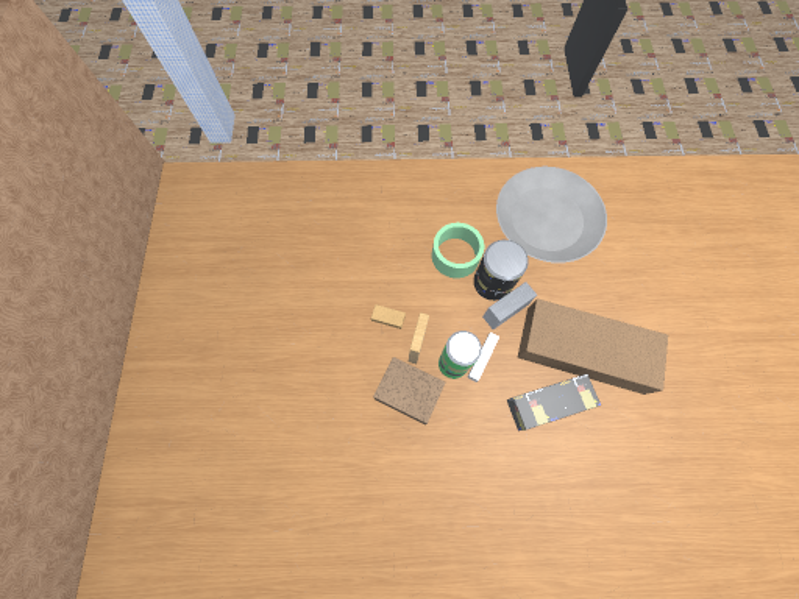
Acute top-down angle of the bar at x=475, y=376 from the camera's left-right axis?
approximately 61°

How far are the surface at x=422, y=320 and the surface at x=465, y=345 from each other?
approximately 8.5 cm

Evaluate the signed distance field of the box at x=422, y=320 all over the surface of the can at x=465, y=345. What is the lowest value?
approximately 3.6 cm

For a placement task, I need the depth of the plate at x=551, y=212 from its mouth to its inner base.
approximately 2.3 cm

